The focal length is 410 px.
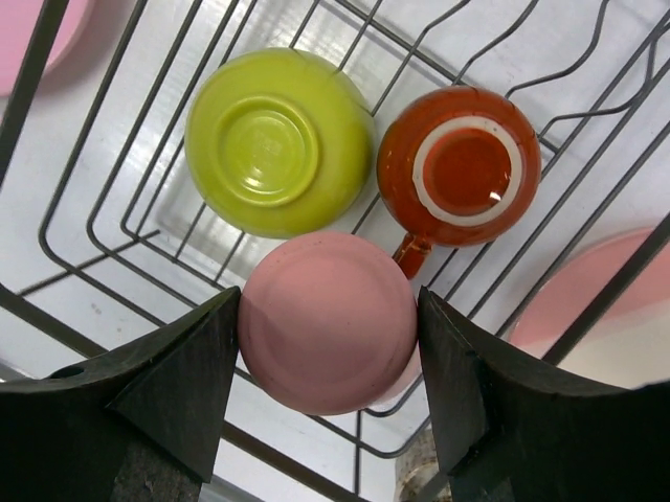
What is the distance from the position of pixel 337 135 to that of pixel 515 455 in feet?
0.533

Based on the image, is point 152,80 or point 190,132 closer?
point 190,132

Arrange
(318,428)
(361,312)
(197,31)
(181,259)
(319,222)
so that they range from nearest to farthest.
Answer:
(361,312), (319,222), (197,31), (181,259), (318,428)

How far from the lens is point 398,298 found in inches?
5.22

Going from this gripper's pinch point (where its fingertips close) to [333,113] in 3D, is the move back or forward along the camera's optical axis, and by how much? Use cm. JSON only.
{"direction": "forward", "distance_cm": 4.5}

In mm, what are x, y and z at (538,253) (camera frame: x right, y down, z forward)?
(134, 3, 281)

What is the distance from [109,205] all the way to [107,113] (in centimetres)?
6.3

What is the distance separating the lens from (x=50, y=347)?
1.059 ft

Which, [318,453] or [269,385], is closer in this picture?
[269,385]

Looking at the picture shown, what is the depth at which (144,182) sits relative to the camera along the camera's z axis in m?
0.282

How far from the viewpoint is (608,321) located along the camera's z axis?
0.290 meters

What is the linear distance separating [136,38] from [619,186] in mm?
325

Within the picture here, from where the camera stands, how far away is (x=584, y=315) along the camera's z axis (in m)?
0.181

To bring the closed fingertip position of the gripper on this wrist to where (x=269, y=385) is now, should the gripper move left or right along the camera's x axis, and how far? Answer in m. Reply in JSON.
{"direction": "left", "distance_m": 0.019}

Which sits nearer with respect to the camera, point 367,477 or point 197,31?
point 197,31

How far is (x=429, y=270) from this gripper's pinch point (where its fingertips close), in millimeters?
152

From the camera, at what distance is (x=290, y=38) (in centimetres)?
25.3

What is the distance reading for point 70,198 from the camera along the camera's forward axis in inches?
11.37

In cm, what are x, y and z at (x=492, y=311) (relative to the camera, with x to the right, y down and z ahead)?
(10.7, 4.5, 29.4)

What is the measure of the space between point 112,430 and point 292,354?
7.0 cm

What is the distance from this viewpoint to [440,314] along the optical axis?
0.117 metres

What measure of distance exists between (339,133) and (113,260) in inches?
8.11

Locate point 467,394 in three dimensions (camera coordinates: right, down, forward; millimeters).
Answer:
(26, 31, 87)

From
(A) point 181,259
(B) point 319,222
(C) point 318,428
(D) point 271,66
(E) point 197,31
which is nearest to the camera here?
(D) point 271,66

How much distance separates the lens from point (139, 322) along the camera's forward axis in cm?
31.3

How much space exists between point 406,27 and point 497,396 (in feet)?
0.788

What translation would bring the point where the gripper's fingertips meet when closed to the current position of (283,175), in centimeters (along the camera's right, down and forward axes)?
(-2.3, -5.4, 4.7)
